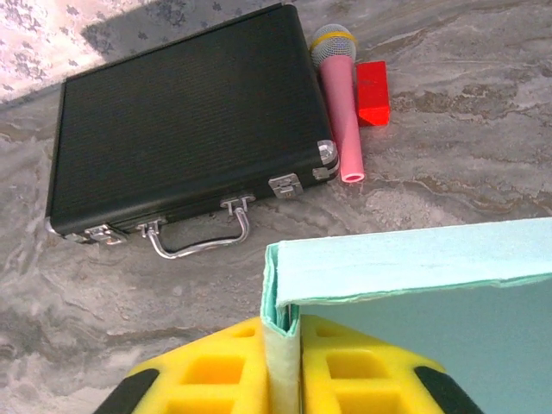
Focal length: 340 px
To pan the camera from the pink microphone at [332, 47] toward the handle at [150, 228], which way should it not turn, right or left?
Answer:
right
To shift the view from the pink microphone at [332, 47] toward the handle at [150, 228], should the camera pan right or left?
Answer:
left
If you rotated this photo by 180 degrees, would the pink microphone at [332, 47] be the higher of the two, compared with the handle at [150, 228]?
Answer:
no
